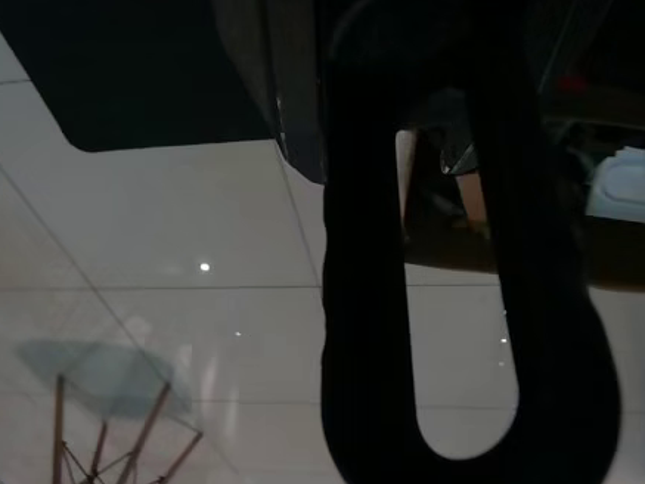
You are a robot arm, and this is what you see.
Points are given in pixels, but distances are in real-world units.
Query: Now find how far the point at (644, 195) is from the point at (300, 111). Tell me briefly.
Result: My estimate is 85.4 cm.
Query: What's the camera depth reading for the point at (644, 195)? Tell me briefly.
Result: 79.6 cm.
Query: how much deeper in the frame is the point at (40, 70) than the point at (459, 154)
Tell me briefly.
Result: 81.6 cm farther.
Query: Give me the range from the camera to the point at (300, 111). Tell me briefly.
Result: About 6.9 cm from the camera.
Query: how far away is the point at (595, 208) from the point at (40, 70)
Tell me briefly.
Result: 84.7 cm or so.
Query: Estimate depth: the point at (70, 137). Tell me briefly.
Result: That's 99.4 cm.
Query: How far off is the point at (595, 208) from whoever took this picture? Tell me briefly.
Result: Depth: 83.0 cm.
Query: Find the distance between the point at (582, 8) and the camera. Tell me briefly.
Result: About 6.5 cm.
